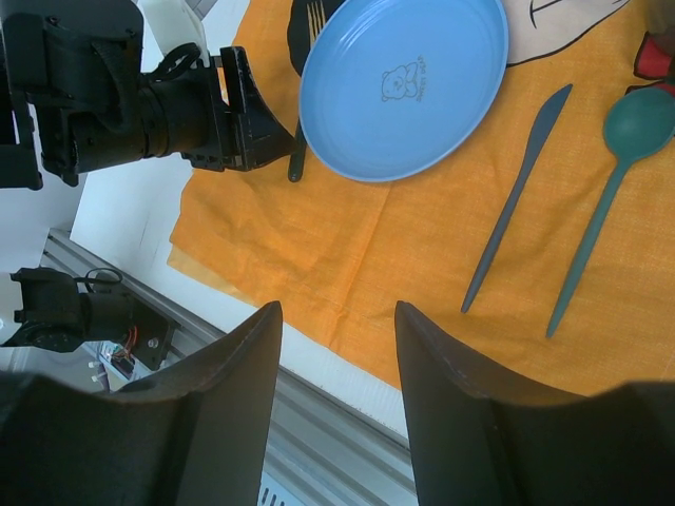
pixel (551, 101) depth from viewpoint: 0.311 m
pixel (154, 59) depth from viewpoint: 0.614 m
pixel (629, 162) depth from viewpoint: 0.277 m
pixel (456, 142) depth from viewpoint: 0.339 m
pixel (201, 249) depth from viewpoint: 0.512 m
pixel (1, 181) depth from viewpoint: 0.265 m
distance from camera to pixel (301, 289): 0.419 m
